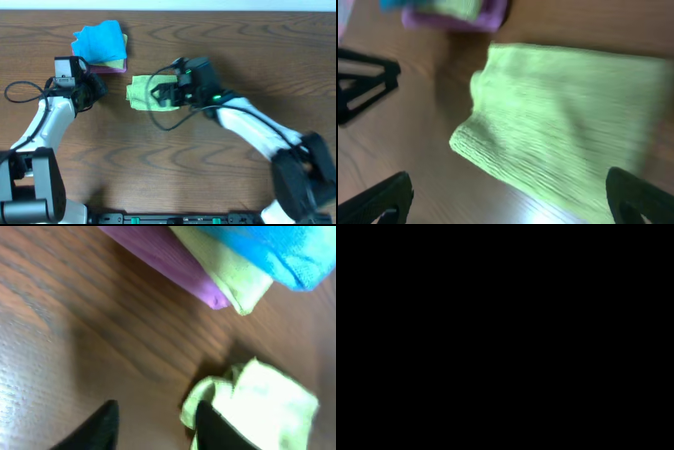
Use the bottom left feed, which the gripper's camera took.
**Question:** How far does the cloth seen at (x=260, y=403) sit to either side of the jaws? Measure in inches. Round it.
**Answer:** 4 to the right

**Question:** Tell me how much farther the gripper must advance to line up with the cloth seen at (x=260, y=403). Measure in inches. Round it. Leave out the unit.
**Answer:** 3

